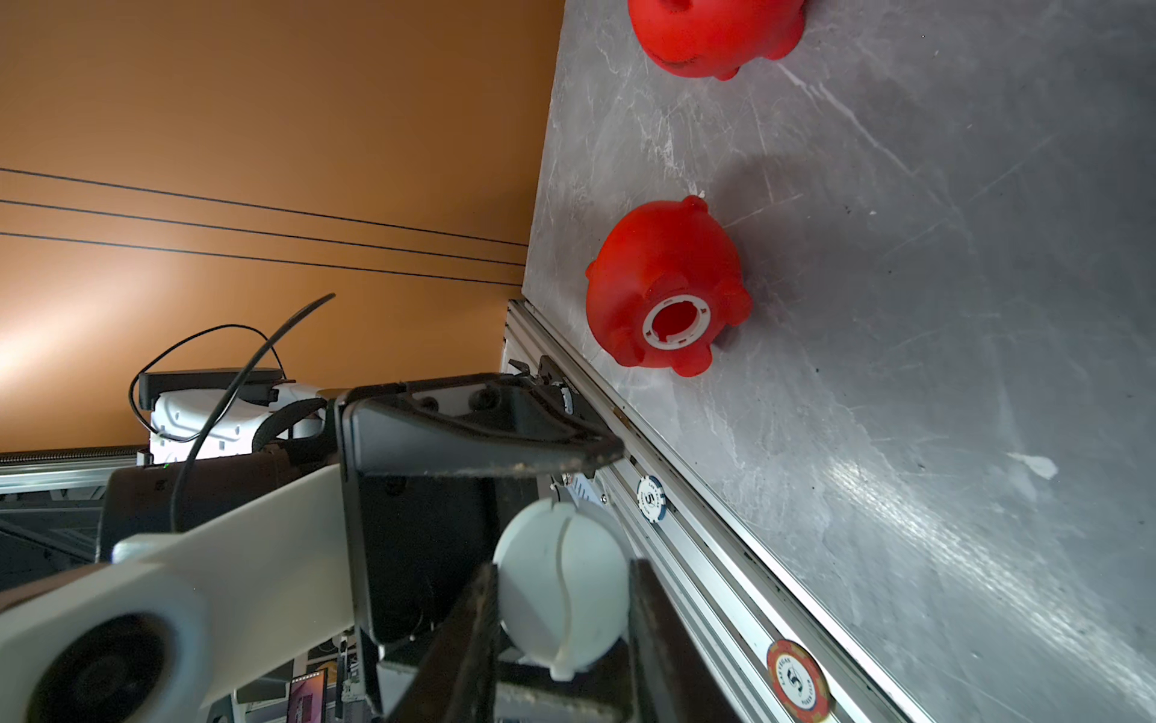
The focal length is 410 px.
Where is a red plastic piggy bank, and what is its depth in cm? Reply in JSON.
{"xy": [669, 294], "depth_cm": 25.0}
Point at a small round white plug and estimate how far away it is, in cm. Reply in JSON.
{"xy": [563, 594], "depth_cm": 9.3}
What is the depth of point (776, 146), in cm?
27.4
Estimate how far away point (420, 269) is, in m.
0.707
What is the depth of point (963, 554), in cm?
18.4
